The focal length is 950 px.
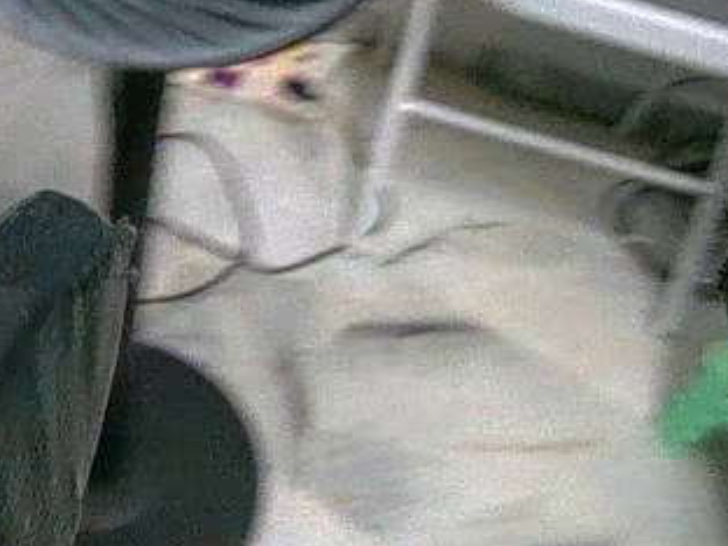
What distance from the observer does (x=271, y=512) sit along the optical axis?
0.869 metres

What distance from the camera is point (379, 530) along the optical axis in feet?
2.899

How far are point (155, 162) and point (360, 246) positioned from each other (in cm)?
53.4

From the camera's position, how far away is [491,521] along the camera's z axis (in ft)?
3.008

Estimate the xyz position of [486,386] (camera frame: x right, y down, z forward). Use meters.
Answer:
(0.128, 0.119, 1.016)

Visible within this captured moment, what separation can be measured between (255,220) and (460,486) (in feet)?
1.239

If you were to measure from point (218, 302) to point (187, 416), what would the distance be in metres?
0.155

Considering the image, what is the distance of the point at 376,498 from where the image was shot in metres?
0.902

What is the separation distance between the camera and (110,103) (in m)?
0.555

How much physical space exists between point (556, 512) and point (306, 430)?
0.255 meters

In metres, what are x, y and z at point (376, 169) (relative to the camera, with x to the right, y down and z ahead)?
(0.013, -0.117, 1.065)

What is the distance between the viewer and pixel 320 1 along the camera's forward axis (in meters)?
0.365

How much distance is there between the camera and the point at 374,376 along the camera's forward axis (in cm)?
98.7

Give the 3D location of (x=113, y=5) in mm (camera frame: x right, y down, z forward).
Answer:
(-103, -109, 380)

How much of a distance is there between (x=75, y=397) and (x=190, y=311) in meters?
0.909

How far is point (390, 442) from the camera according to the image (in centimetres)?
94.3

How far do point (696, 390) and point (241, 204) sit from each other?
537mm

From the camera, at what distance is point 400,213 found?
1.161 m
